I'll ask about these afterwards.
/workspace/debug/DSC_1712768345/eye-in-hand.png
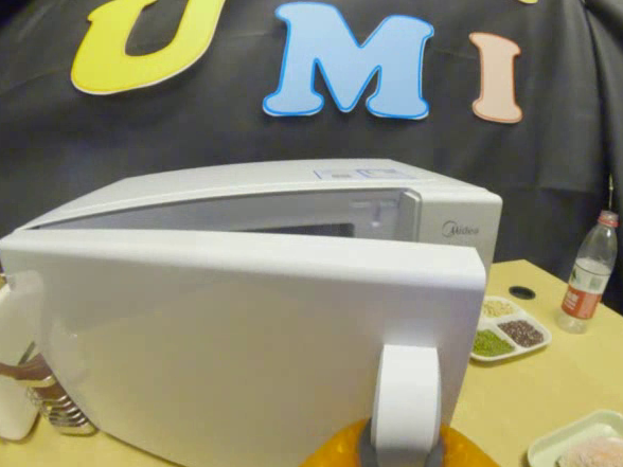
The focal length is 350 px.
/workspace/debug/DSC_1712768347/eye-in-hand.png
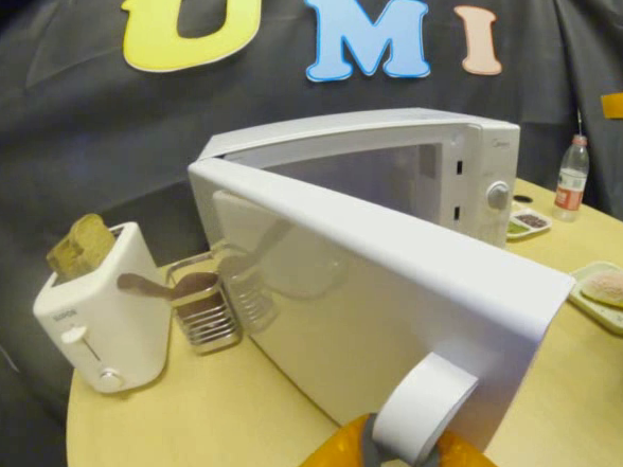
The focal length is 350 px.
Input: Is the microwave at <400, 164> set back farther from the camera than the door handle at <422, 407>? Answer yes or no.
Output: yes
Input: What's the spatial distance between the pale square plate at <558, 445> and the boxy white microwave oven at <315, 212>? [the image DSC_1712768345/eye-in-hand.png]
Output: 372 mm
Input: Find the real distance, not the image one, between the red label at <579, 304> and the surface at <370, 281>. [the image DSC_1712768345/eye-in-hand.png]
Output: 486 mm
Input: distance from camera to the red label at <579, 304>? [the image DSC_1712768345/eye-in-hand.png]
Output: 394 mm
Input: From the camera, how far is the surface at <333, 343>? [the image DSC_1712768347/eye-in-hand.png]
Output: 191 mm
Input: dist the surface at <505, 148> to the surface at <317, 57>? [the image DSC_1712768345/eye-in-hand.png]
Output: 526 mm
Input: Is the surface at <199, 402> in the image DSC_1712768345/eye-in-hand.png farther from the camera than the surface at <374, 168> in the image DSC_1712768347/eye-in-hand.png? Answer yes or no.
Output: no
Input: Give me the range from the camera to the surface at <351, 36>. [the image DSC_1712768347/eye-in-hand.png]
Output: 714 mm
